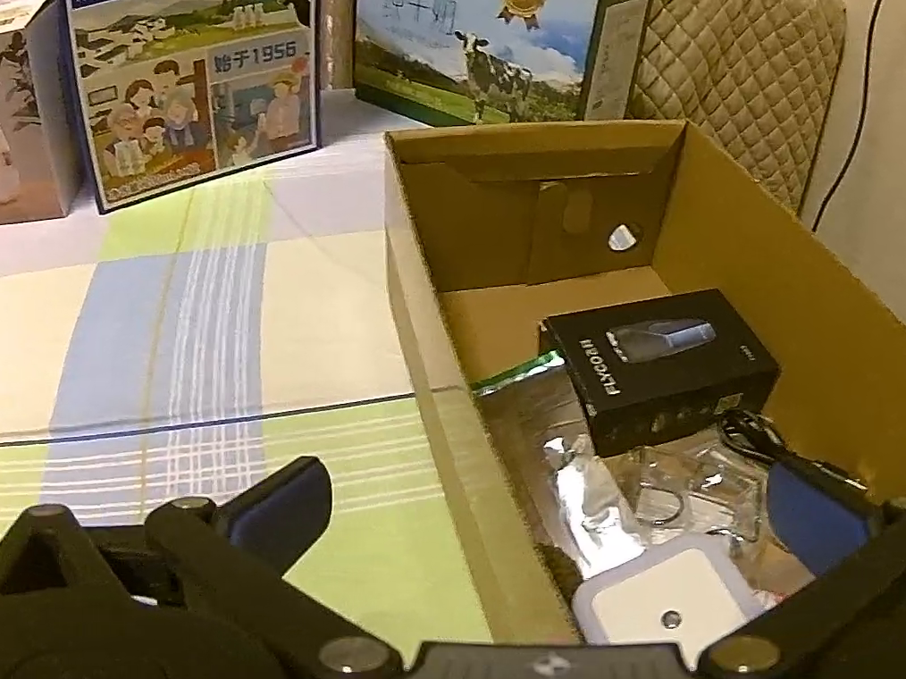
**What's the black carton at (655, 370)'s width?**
0.090 meters

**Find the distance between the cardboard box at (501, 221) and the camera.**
0.451 meters

